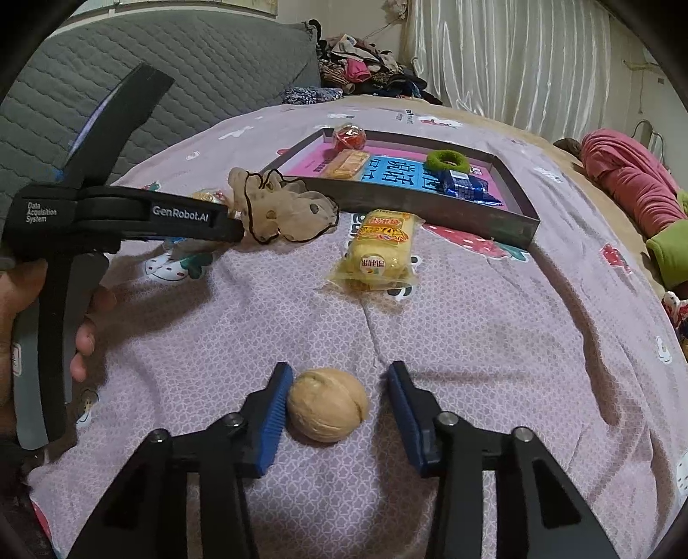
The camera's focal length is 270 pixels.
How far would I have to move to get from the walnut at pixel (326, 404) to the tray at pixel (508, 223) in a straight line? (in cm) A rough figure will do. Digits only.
24
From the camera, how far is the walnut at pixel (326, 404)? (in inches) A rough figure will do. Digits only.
3
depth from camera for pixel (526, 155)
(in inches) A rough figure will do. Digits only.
18
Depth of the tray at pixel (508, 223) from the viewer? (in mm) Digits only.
212
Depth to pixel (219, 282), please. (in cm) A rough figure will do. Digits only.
17
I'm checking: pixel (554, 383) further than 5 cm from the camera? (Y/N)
Y
